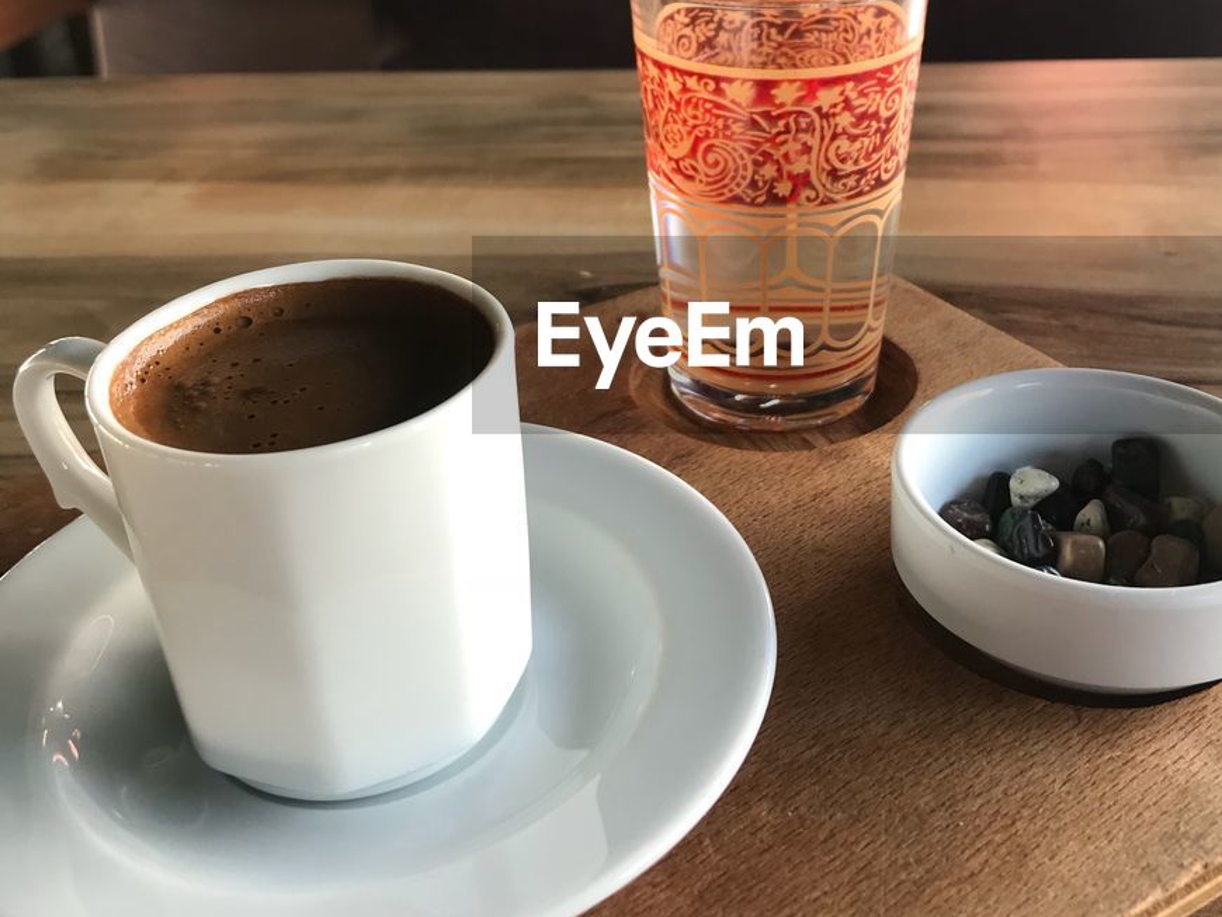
To pick up the white coffee cup seen at (x=316, y=561), how wide is it across, in cm? Tell me briefly.
Answer:
Just about 7.2 cm.
What distance separates the orange patterned glass seen at (x=778, y=146) from the camera, in cm? Tell me briefly.
Answer:
Estimated at 37.7 cm.
How much distance separates the camera from the white coffee cup seen at (x=316, y=561), in cm? Answer in a sentence.
Answer:
The white coffee cup seen at (x=316, y=561) sits about 27.6 cm away.
